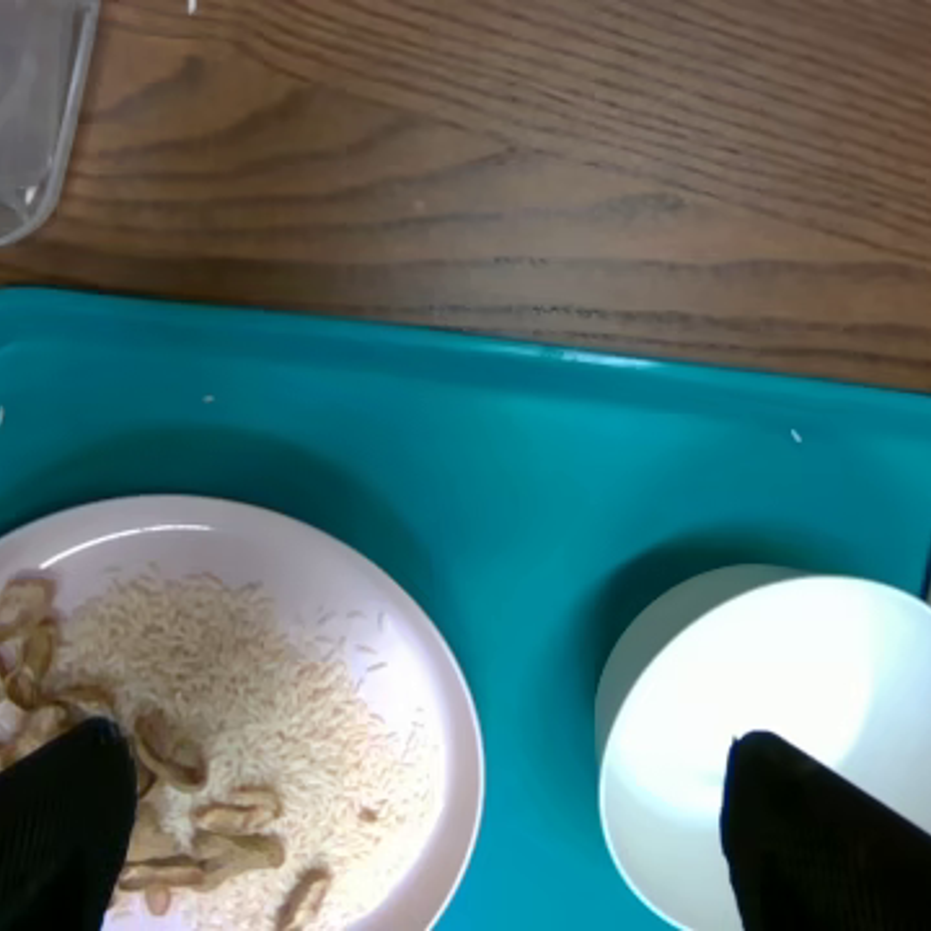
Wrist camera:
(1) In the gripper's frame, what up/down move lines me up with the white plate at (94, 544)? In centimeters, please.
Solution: 6.0 down
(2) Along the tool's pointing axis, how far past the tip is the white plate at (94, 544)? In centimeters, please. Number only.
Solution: 14.5
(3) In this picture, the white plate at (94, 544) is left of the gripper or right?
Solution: left
